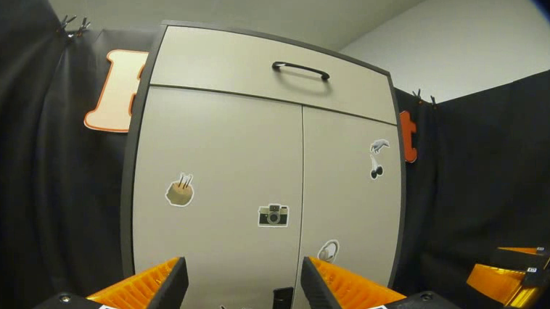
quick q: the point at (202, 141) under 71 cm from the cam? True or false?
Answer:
true
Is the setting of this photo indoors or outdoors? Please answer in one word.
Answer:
Indoors
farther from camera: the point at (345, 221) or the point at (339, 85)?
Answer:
the point at (339, 85)
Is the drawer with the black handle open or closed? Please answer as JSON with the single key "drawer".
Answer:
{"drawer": "closed"}
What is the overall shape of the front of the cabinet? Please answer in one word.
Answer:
Rectangular
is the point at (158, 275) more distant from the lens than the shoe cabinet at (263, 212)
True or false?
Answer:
false
